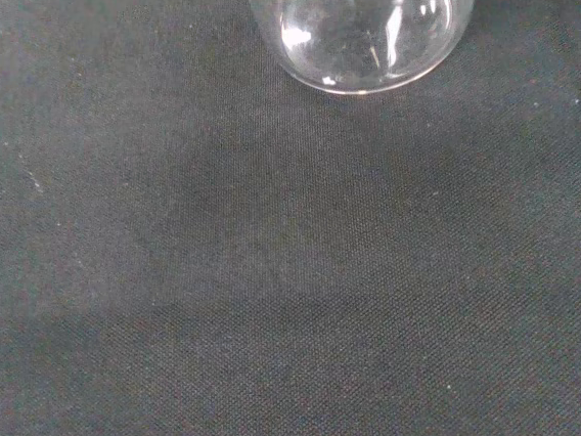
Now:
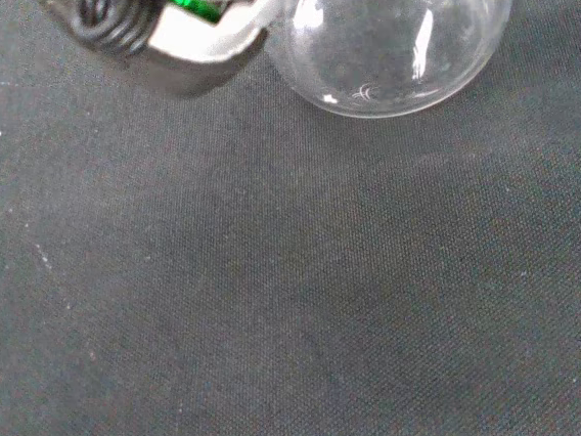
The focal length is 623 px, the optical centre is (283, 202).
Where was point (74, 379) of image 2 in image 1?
[64, 282]
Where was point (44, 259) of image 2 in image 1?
[36, 184]
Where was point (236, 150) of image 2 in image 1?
[203, 93]
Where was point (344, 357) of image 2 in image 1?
[288, 262]
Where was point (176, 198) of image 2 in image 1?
[150, 133]
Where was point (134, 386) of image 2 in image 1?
[115, 287]
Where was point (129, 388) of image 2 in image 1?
[111, 288]
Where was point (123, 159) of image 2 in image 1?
[104, 99]
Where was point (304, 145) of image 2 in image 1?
[261, 89]
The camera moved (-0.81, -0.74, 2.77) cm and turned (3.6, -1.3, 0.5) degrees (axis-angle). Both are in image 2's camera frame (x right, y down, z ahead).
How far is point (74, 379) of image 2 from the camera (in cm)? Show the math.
In image 1: (64, 282)
Lens distortion: small
Without the rotation = (64, 282) rotated by (-3.6, 1.3, -0.5) degrees = (79, 323)
Parallax in y = 323 - 379 = -56 px
Pixels from centre = 323 - 202 = 121 px
Depth = (focal length × move down - pixels from centre × move ahead) / parallax = (623 × (-0.74) - 121 × 2.77) / (-56) = (-461.02 - 335.17) / (-56) = -796.19 / (-56) = 14.2 cm
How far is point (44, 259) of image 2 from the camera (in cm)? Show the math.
In image 1: (36, 184)
Lens distortion: small
Without the rotation = (36, 184) rotated by (-3.6, 1.3, -0.5) degrees = (52, 225)
Parallax in y = 225 - 259 = -34 px
Pixels from centre = 225 - 202 = 23 px
Depth = (focal length × move down - pixels from centre × move ahead) / parallax = (623 × (-0.74) - 23 × 2.77) / (-34) = (-461.02 - 63.71) / (-34) = -524.73 / (-34) = 15.4 cm
